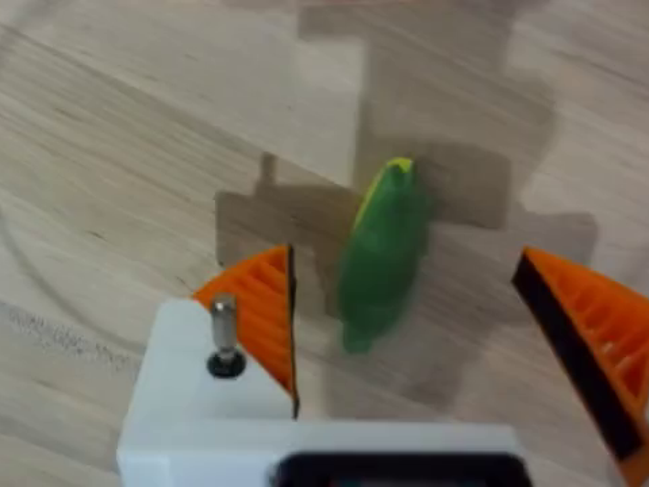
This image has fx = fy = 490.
Question: please estimate depth for the spot at pixel (x=540, y=153)
Use meters. No need to be exact. Digits only.
Answer: 0.23

Question: Next, the distance between the spot at pixel (x=400, y=190) and the spot at pixel (x=540, y=153). Use meters. No need to be exact. Digits only.
Answer: 0.07

Question: Between the spot at pixel (x=25, y=188) and the spot at pixel (x=541, y=62), what's the distance? Use meters. No need to be exact. Digits only.
Answer: 0.25

Question: depth of the spot at pixel (x=586, y=256)
Use meters. No need to be exact. Digits only.
Answer: 0.25

Question: Say which is nearer to the lens: the spot at pixel (x=123, y=395) or the spot at pixel (x=25, y=188).
Answer: spot at pixel (x=25, y=188)

Question: Compute the norm of the vector from the spot at pixel (x=586, y=256) to the spot at pixel (x=123, y=395). Use meters. No need to be exact. Digits only.
Answer: 0.26

